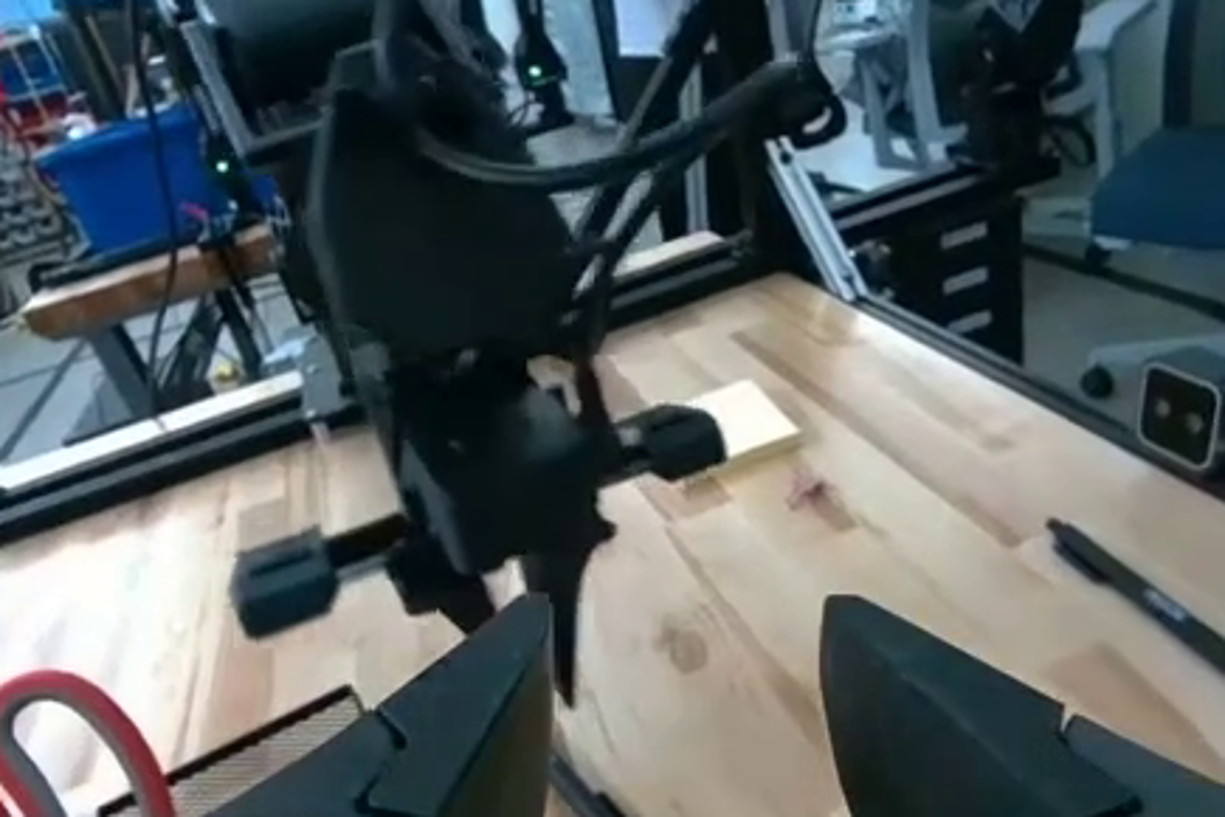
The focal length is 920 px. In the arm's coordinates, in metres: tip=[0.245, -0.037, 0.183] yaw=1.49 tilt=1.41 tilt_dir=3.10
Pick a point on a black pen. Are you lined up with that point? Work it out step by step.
Black pen: at (1082, 553)
Spot straight below the gripper: below the image
Error right in the image ≈ 0.150 m
Error up in the image ≈ 0.251 m
Image right, in the arm's axes = (cos(yaw), sin(yaw)) = (cos(1.49), sin(1.49)) = (0.081, 0.997)
Image up, in the arm's axes = (-sin(yaw), cos(yaw)) = (-0.997, 0.081)
Move = error right × image right + error up × image up = 0.150 × (0.081, 0.997) + 0.251 × (-0.997, 0.081) = (-0.238, 0.170) m
Goal = tip + move = (0.245, -0.037) + (-0.238, 0.170) = (0.007, 0.133) m
Distance to move = √((-0.238)² + 0.170²) = 0.292 m
Lined up (within 0.02 m)? 0.292 ≥ 0.02, so no
